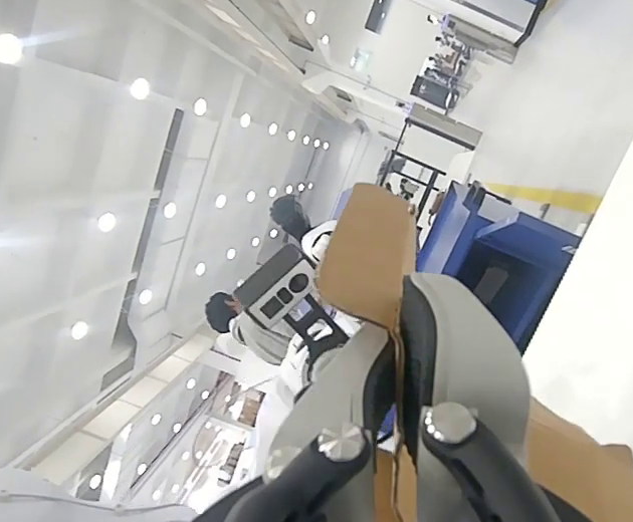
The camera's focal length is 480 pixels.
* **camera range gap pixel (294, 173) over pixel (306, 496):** 285.2in
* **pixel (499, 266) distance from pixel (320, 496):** 52.6in
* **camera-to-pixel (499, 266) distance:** 51.3in
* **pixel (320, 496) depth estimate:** 3.0in
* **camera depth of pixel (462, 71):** 257.2in
